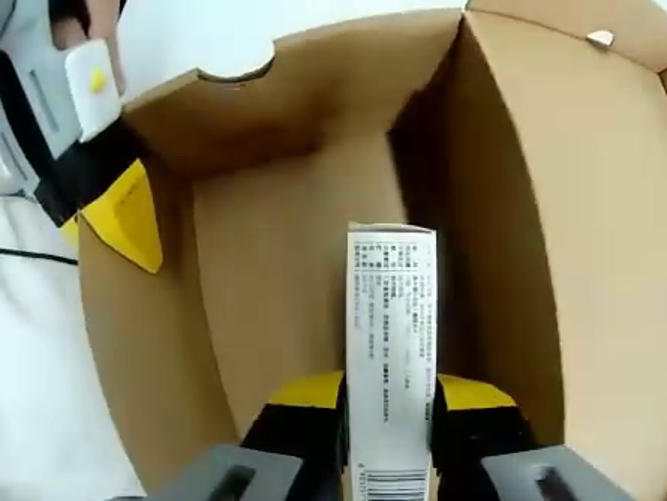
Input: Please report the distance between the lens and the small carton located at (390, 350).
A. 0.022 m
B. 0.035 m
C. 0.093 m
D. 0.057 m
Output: C
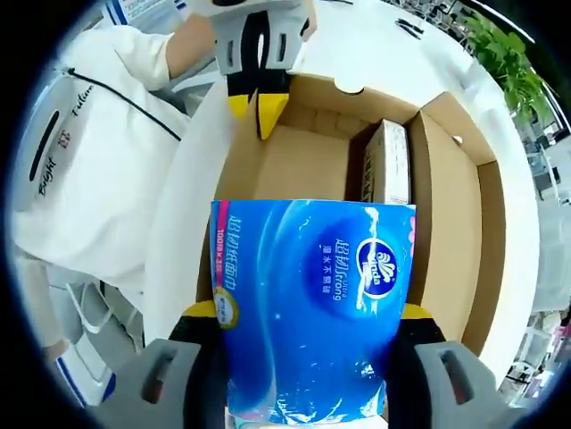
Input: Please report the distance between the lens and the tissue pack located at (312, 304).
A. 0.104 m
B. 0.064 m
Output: B
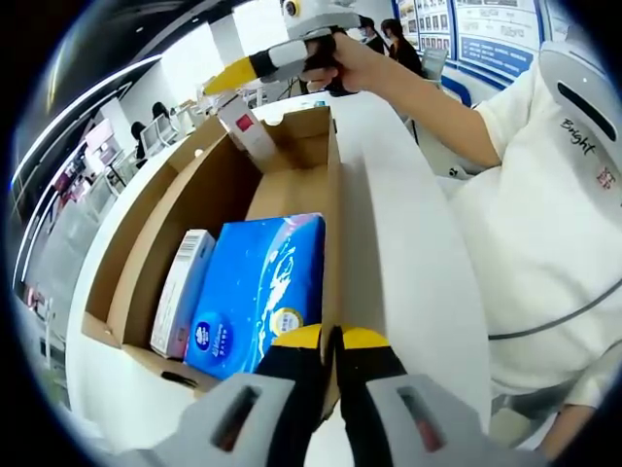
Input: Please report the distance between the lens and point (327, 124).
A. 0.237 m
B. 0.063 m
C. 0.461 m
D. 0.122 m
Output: A
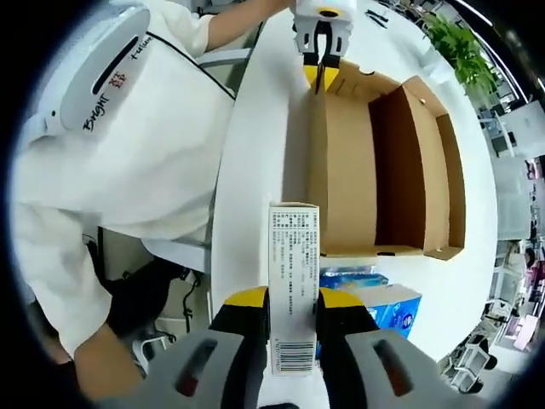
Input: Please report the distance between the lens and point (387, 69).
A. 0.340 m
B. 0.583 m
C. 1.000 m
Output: A
